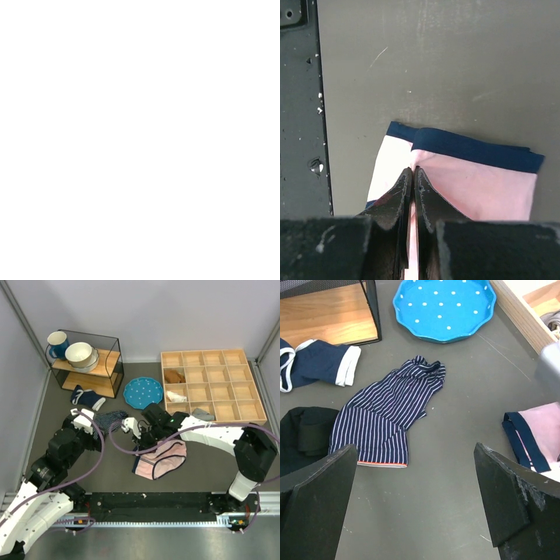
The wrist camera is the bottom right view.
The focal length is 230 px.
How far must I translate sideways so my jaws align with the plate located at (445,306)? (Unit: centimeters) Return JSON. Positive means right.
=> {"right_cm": 6.0}
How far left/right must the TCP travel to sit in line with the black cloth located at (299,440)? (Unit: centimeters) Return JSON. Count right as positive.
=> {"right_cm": -16.5}
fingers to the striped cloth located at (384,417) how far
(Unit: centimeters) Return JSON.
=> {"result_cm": 23.4}
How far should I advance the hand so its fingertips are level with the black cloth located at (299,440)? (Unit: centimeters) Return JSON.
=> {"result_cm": 10.4}
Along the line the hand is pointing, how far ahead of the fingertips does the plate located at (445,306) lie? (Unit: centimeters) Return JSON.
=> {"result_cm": 38.3}
